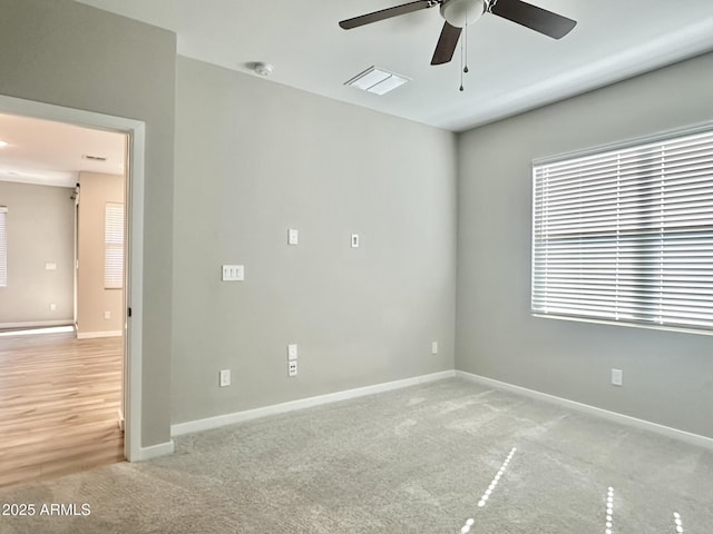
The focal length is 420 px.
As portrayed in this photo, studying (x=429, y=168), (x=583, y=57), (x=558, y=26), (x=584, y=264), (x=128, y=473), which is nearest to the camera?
(x=558, y=26)

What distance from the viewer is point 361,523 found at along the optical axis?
198 cm

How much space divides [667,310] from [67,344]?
292 inches

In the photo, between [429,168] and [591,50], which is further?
[429,168]

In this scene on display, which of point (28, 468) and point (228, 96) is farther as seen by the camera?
point (228, 96)

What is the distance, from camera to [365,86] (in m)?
3.44

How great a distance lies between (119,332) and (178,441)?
17.3 ft

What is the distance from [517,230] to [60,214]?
8.39 m

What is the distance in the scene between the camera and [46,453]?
2707 mm

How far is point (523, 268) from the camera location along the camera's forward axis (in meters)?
4.05

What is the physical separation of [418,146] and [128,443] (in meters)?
3.64

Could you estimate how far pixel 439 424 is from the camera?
324 centimetres

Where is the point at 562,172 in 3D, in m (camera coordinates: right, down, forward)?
(1.86, -0.85, 3.76)

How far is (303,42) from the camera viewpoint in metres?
2.79

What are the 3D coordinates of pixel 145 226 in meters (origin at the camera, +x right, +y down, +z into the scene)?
(-1.33, -0.26, 2.62)

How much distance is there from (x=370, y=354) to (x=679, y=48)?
131 inches

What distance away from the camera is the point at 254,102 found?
10.9 feet

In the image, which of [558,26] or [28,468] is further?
[28,468]

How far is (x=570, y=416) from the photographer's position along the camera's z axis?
344 centimetres

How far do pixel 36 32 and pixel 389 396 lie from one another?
3650 millimetres

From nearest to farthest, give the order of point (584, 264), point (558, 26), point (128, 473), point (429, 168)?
point (558, 26) < point (128, 473) < point (584, 264) < point (429, 168)

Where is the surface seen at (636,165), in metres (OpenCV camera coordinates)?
(2.19, -0.80, 3.25)

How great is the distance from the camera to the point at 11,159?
238 inches
